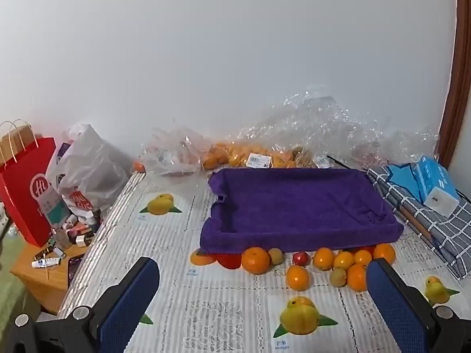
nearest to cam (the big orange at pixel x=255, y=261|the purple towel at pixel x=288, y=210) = The big orange.
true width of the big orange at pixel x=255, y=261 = 1.7 in.
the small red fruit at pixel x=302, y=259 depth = 14.6 in.
